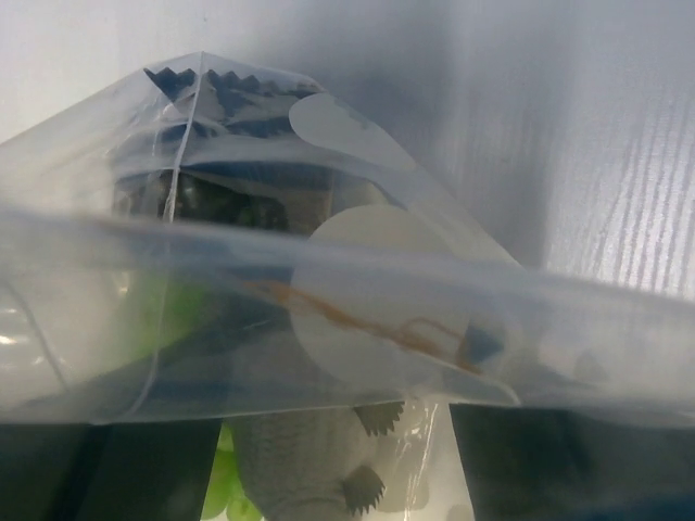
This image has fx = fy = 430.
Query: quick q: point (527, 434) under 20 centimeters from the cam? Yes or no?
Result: yes
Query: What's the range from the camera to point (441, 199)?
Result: 15.0 centimeters
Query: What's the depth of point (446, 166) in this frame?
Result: 14.9 centimeters
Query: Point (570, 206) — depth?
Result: 13.9 centimeters
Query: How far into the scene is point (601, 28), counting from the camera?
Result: 12.3 centimeters
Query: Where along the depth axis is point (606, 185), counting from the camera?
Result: 13.4 centimeters
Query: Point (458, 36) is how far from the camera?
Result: 13.6 centimeters
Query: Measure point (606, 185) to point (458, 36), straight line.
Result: 6.7 centimeters
